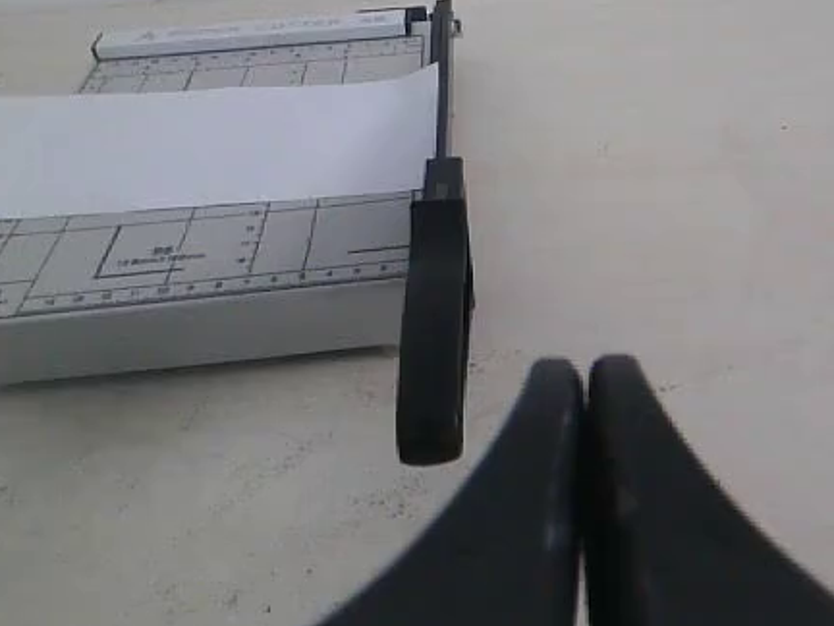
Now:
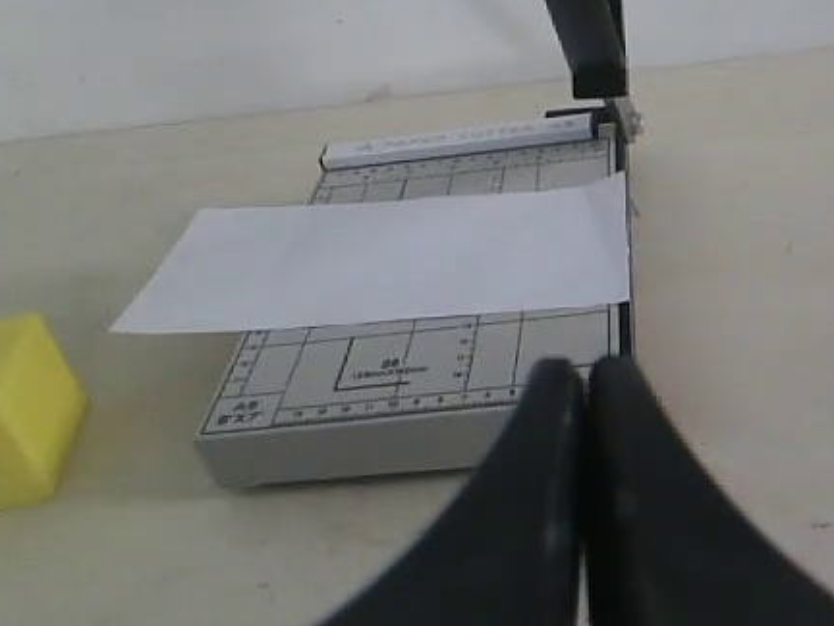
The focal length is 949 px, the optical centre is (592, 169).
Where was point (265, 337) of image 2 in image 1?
[15, 225]
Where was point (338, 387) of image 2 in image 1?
[99, 275]
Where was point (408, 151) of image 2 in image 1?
[197, 41]
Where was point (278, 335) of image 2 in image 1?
[31, 223]
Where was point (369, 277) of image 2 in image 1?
[144, 165]
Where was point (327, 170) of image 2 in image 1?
[100, 60]
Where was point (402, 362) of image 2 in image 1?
[176, 249]
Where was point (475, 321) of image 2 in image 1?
[264, 209]
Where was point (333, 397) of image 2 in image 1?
[92, 284]
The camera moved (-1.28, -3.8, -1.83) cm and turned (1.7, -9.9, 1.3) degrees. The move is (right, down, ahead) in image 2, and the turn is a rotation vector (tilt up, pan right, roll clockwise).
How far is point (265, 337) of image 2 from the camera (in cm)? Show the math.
Match in image 1: (15, 225)
Lens distortion: small
Corrected for the turn = (15, 225) rotated by (-1.7, 9.9, -1.3) degrees = (221, 258)
Parallax in y = 258 - 337 = -79 px
Pixels from centre = 258 - 169 = 89 px
Depth = (focal length * move down - pixels from centre * move ahead) / parallax = (949 * (-3.8) - 89 * (-1.83)) / (-79) = (-3606.2 - (-162.87)) / (-79) = -3443.33 / (-79) = 43.6 cm
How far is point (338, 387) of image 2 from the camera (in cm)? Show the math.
Match in image 1: (99, 275)
Lens distortion: small
Corrected for the turn = (99, 275) rotated by (-1.7, 9.9, -1.3) degrees = (293, 304)
Parallax in y = 304 - 387 = -83 px
Pixels from centre = 304 - 169 = 135 px
Depth = (focal length * move down - pixels from centre * move ahead) / parallax = (949 * (-3.8) - 135 * (-1.83)) / (-83) = (-3606.2 - (-247.05)) / (-83) = -3359.15 / (-83) = 40.5 cm
